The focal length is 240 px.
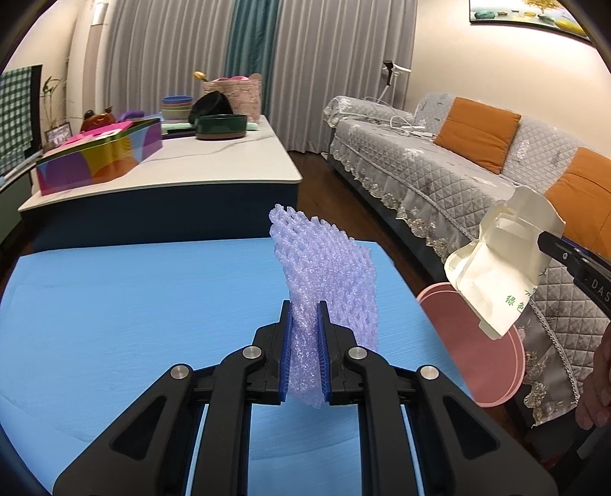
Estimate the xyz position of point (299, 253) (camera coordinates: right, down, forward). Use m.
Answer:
(-0.004, 0.003, 0.153)

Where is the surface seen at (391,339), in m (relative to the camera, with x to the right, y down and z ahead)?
(0.096, 0.101, 0.237)

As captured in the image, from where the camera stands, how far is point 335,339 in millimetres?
88

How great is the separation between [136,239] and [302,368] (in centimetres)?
33.5

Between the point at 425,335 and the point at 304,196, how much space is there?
112.0 centimetres

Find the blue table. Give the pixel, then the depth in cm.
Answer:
(115,305), 21.2 cm

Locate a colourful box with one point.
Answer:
(99, 157)

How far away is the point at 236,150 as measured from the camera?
0.427 metres

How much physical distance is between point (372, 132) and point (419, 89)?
123.6cm

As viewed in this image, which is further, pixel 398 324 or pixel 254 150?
pixel 254 150

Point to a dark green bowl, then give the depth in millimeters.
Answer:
[222, 126], 506 millimeters

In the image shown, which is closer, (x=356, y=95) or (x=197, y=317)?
(x=197, y=317)

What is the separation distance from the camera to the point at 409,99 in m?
1.793

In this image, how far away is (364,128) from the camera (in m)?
1.167

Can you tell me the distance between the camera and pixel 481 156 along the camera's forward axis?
0.913 m

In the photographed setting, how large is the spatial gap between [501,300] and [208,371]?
230mm

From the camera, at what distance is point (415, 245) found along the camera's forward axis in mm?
811

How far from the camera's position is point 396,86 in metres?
1.743

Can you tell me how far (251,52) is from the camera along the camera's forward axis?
1.398 metres
